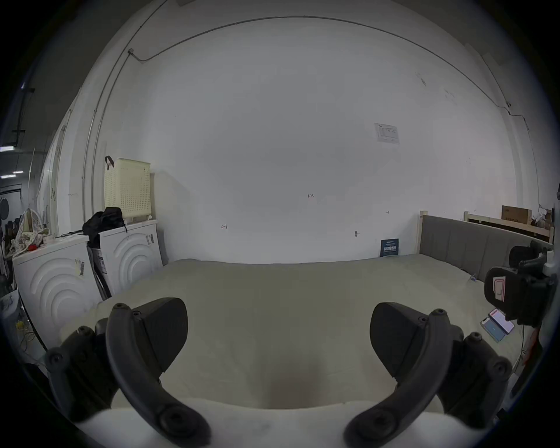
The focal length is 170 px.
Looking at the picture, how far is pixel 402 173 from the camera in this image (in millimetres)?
1039

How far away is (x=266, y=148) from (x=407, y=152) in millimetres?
1139

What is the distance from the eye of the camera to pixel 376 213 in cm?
110.2

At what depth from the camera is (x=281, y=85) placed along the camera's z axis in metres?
1.00

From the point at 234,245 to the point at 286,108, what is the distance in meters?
1.10

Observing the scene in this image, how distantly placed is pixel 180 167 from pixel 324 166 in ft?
3.71

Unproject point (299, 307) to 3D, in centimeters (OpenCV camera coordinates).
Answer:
(7.7, 33.2, 61.0)

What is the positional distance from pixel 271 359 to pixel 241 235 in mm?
918

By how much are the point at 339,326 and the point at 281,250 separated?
75.1 centimetres

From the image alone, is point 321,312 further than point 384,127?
No

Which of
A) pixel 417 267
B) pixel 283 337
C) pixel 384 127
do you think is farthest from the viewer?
pixel 384 127

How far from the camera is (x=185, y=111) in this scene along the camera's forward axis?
1.07 m

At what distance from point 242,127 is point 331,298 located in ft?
4.04

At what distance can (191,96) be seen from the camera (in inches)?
40.92

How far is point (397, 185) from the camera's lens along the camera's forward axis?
1057 millimetres

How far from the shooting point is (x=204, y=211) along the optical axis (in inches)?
46.59

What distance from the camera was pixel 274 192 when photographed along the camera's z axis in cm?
112.9

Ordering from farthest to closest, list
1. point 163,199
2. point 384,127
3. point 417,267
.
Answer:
point 163,199 > point 384,127 > point 417,267

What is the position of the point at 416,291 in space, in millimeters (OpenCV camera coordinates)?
(631, 311, 558)

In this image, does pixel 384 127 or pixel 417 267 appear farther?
pixel 384 127

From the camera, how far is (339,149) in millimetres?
1058

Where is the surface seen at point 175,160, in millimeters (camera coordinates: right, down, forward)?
(-883, -539, 1141)

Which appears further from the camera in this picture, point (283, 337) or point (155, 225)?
point (155, 225)
